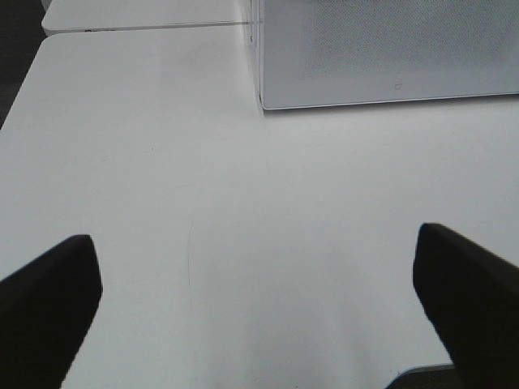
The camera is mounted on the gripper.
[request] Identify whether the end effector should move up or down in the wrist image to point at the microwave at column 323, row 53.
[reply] up
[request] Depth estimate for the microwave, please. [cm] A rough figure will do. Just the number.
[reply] 39
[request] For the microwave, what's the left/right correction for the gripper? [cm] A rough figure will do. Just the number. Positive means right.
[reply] 7
